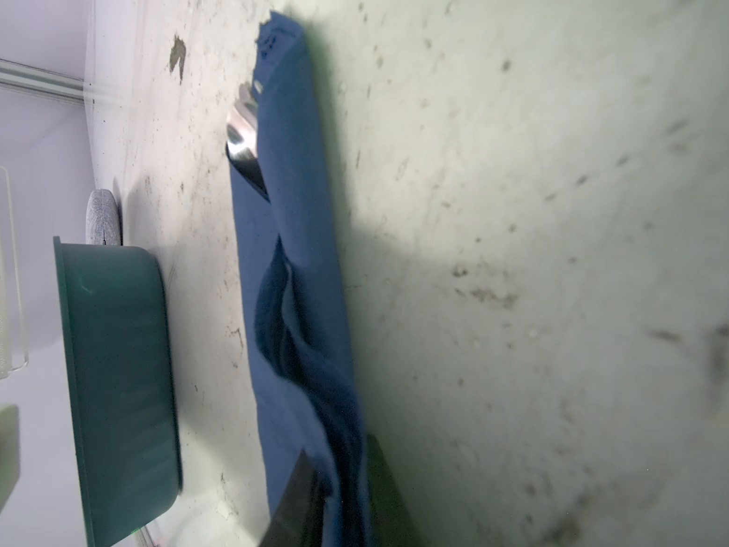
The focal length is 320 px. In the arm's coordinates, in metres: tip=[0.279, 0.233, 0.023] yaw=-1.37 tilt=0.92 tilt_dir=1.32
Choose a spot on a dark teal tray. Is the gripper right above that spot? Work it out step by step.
Dark teal tray: pixel (108, 278)
Spot straight below the gripper: (357, 439)
Gap right in the image: about -0.217 m
Gap up in the image: about 0.031 m
Image right, in the arm's axes = (cos(yaw), sin(yaw)) = (cos(-1.37), sin(-1.37)) = (0.199, -0.980)
Image up, in the arm's axes = (-sin(yaw), cos(yaw)) = (0.980, 0.199)
Move = gap right * image right + gap up * image up = -0.217 * (0.199, -0.980) + 0.031 * (0.980, 0.199) = (-0.013, 0.219) m
New position = tip + move = (0.279, 0.233) + (-0.013, 0.219) = (0.266, 0.452) m
Distance to move = sqrt((-0.013)^2 + 0.219^2) = 0.219 m
Lined up (within 0.02 m)? 0.219 >= 0.02, so no
